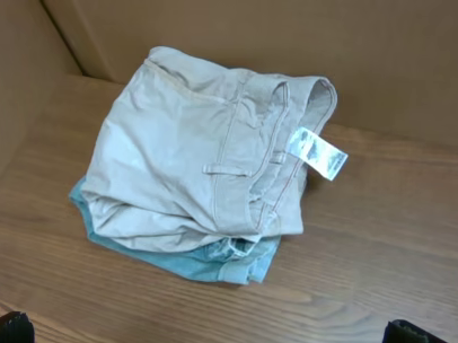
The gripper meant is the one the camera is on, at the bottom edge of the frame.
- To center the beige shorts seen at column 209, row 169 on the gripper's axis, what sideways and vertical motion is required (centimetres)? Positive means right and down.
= -0.1, 7.6
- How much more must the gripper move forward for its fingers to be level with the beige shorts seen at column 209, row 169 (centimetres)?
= 32.1
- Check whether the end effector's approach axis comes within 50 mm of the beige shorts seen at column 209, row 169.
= No
